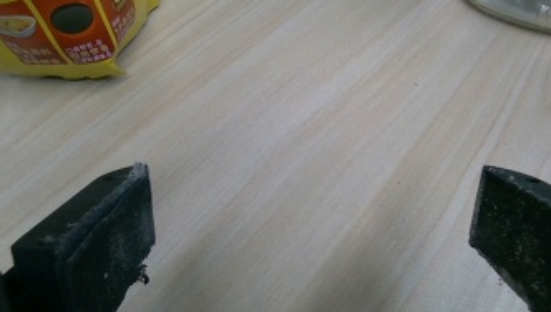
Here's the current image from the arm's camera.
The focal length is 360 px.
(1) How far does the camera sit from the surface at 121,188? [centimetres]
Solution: 7.7 centimetres
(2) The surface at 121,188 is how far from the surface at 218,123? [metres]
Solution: 0.069 metres
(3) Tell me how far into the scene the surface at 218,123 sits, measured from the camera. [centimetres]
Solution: 14.3 centimetres
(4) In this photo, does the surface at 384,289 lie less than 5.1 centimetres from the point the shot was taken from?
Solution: no
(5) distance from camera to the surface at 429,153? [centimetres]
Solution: 14.4 centimetres
